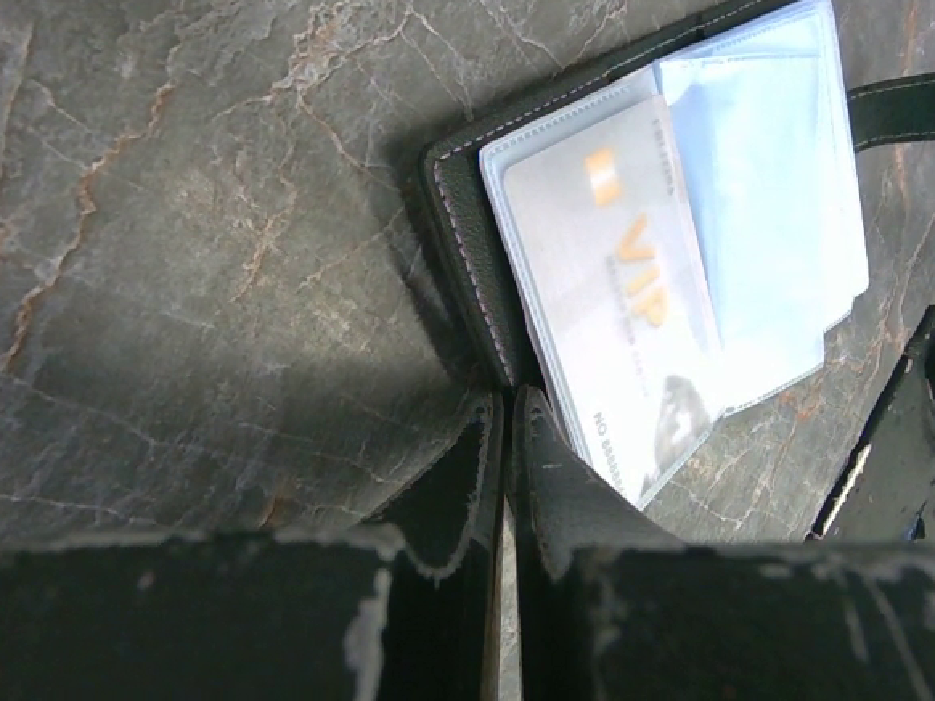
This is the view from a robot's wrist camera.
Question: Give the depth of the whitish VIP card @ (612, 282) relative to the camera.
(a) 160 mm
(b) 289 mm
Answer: a

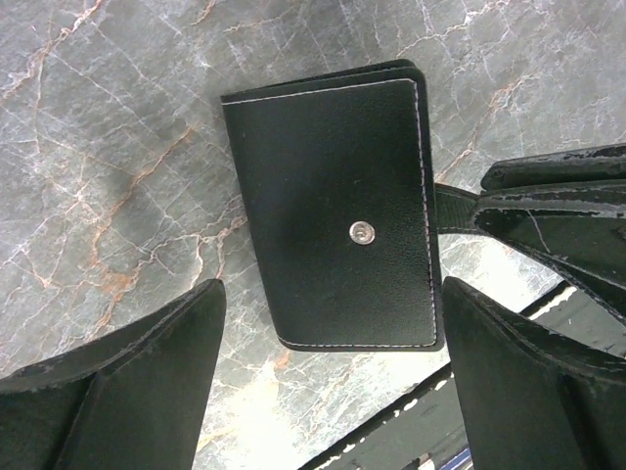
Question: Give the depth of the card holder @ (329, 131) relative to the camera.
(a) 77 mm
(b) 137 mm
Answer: b

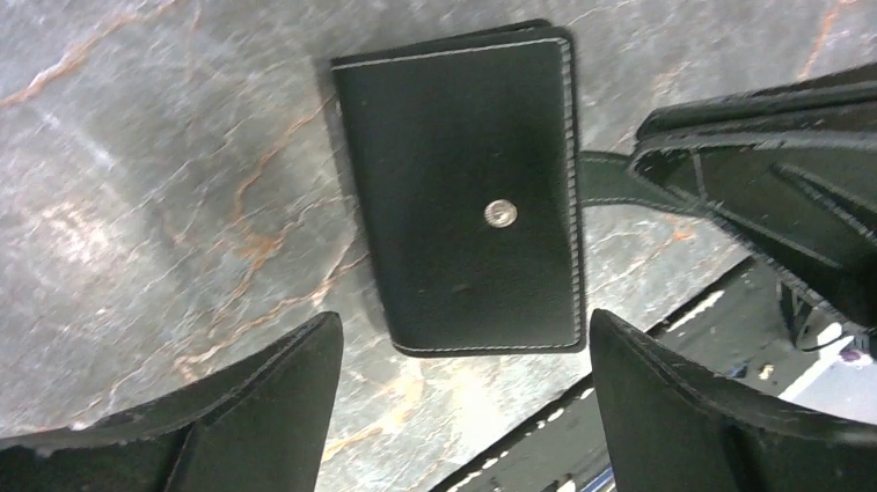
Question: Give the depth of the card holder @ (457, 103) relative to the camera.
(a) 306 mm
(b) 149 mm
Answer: b

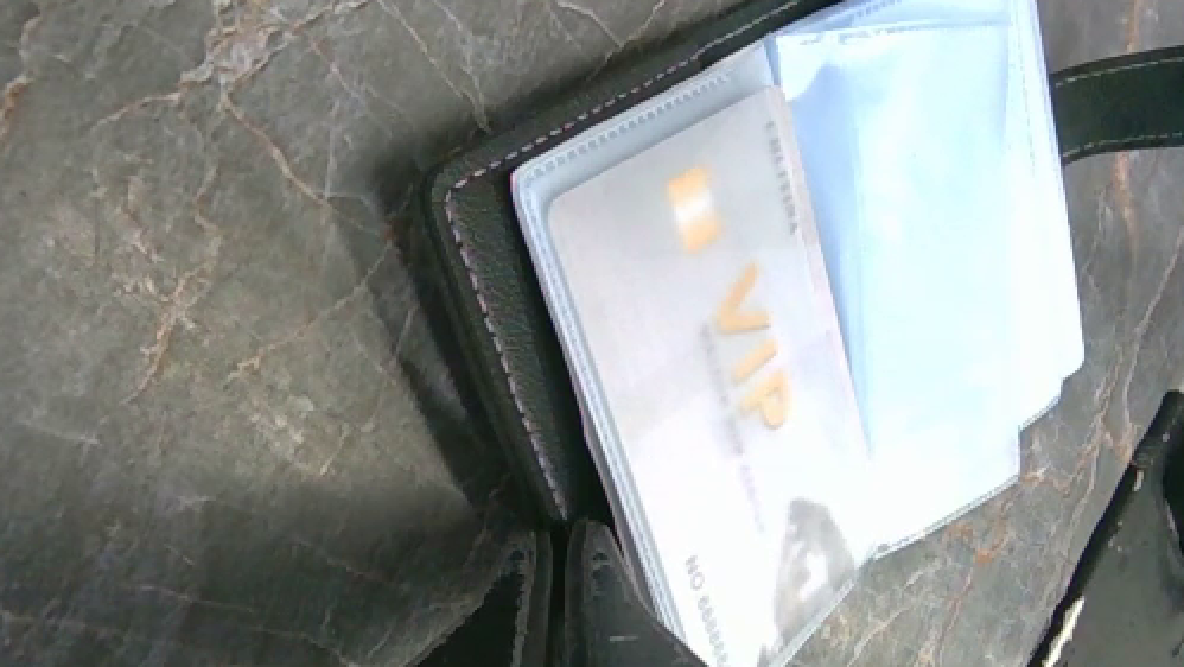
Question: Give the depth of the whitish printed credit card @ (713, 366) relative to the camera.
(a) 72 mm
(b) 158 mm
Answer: b

